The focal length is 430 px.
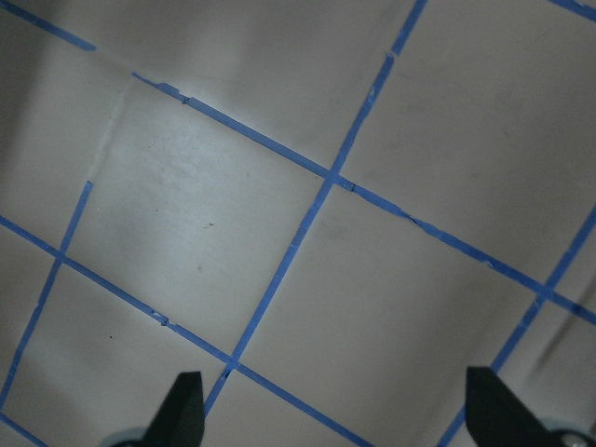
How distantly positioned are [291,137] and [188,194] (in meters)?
0.14

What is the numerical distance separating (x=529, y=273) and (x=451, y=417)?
16.0 centimetres

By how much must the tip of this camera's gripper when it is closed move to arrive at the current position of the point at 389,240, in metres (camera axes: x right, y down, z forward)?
(0.081, -0.040, 0.288)

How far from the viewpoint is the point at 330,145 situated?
0.47m

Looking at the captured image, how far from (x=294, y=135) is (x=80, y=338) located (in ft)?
1.24

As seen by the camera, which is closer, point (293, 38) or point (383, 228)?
point (383, 228)

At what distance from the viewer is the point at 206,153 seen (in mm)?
514

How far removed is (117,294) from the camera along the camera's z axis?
0.54 metres

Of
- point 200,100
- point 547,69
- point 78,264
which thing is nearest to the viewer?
point 547,69

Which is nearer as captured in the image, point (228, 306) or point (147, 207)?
point (228, 306)

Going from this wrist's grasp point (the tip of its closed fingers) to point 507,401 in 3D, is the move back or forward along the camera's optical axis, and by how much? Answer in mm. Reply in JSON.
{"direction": "back", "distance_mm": 40}

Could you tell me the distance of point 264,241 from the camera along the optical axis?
1.599 ft

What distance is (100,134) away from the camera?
54.2 cm

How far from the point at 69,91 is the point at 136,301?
268 millimetres

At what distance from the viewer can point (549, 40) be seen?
1.350 feet

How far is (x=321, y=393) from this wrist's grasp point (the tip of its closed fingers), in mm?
328

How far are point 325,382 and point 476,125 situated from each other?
0.31 m

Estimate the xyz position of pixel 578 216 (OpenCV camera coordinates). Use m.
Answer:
(0.258, -0.007, 0.400)

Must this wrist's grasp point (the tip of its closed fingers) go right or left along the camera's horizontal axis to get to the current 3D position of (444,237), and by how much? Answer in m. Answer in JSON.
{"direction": "right", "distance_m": 0.132}

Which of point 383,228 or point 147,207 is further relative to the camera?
point 147,207

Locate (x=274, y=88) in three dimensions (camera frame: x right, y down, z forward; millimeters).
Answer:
(-29, -154, 491)

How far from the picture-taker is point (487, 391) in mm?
129

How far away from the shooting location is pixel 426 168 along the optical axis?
44.0 centimetres

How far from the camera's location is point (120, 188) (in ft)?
1.80

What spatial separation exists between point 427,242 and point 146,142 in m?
0.36

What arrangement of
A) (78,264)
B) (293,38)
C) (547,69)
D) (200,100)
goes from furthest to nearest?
(78,264)
(200,100)
(293,38)
(547,69)

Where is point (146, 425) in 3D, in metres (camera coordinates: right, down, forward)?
(-0.186, 0.244, 0.524)
